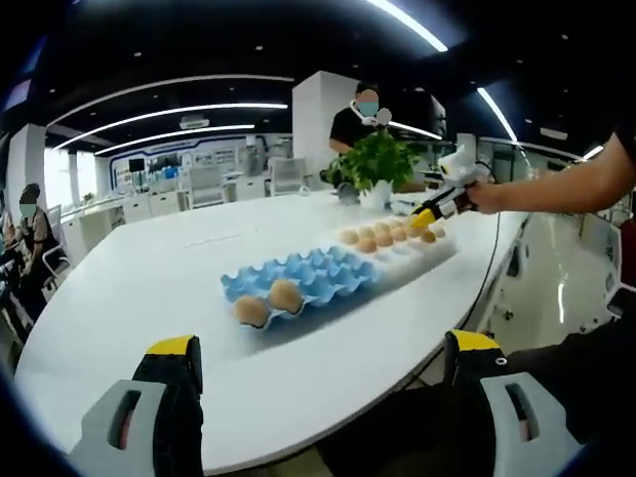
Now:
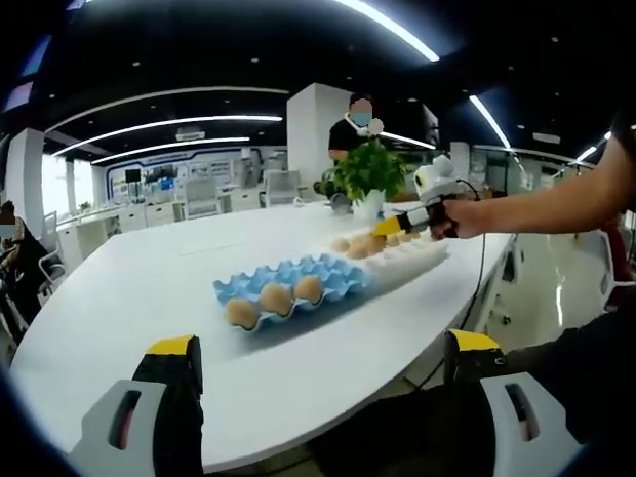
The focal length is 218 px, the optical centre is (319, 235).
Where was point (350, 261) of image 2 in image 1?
[359, 254]
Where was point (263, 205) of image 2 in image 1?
[268, 193]
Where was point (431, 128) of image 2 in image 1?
[438, 119]
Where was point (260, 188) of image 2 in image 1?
[265, 175]
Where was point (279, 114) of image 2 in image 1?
[284, 101]
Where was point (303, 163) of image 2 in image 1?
[308, 151]
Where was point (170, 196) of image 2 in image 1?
[175, 185]
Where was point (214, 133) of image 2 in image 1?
[219, 121]
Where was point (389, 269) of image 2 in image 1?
[398, 264]
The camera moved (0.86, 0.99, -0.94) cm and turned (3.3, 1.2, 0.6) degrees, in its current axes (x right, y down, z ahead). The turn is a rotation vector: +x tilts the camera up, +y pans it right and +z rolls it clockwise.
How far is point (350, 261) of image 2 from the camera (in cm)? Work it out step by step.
Match in image 1: (359, 254)
Lens distortion: small
With the camera's turn undone = (359, 254) rotated by (-3.3, -1.2, -0.6) degrees = (355, 266)
Parallax in x = 355 - 350 = 5 px, too small to triangulate
Estimated depth: about 41.4 cm
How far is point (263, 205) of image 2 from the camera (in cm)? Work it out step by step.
Match in image 1: (268, 193)
Lens distortion: small
With the camera's turn undone = (268, 193) rotated by (-3.3, -1.2, -0.6) degrees = (263, 206)
Parallax in y = 206 - 205 = 1 px, too small to triangulate
Estimated depth: about 294.2 cm
